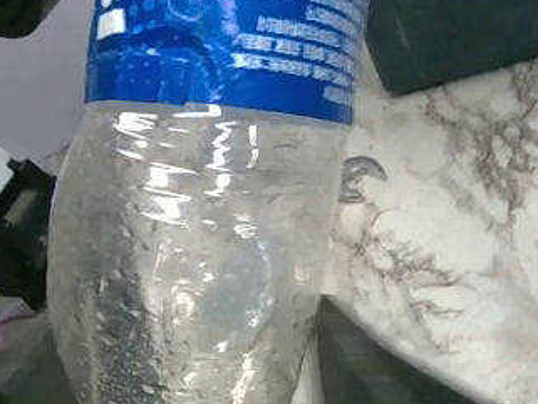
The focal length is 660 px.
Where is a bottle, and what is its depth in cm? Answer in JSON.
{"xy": [198, 183], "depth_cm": 10.9}
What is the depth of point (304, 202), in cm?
11.6
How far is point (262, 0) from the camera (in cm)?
10.8
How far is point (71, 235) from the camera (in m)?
0.118
